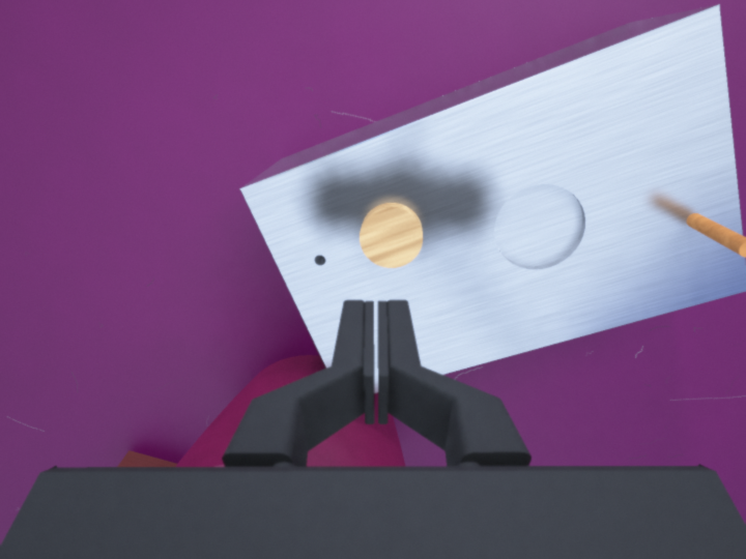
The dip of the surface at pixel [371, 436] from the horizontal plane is 82 degrees.
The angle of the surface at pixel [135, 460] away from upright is 0 degrees.
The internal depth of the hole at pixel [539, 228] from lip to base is 0.4 cm.
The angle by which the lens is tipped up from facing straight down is 24 degrees.
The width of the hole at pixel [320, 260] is 0.5 cm.
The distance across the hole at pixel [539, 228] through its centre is 3.7 cm.
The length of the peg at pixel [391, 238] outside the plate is 0.8 cm.
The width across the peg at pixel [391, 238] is 2.6 cm.
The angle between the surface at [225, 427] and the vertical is 7 degrees.
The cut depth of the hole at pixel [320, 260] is 0.9 cm.
